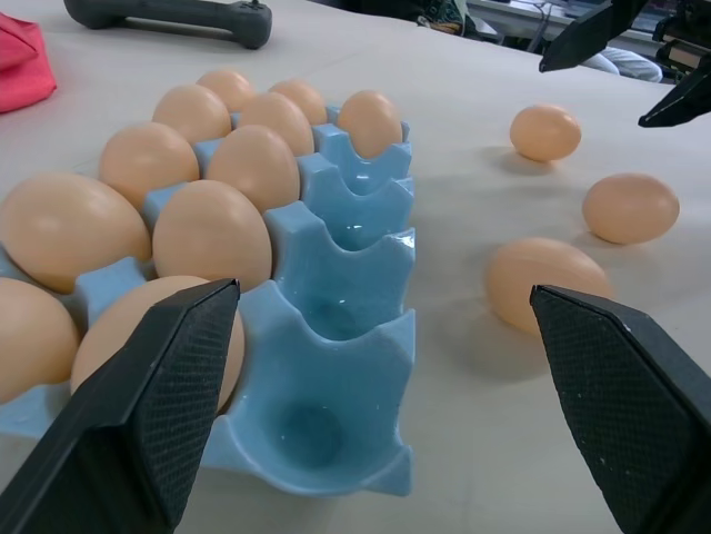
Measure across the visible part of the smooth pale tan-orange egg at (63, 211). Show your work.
True size ≈ 3.6 cm
Edges: (47, 172), (88, 271)
Size in pixels = √((88 - 47)² + (271 - 172)²) = 107 px
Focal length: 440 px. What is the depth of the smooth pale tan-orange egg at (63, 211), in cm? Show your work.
Depth = focal length · true size / size in pixels = 440 · 3.6 / 107 = 14.8 cm
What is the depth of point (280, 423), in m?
0.126
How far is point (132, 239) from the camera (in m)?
0.149
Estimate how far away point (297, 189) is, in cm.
18.8
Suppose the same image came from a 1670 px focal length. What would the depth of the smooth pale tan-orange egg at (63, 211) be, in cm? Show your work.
Depth = focal length · true size / size in pixels = 1670 · 3.6 / 107 = 56.2 cm
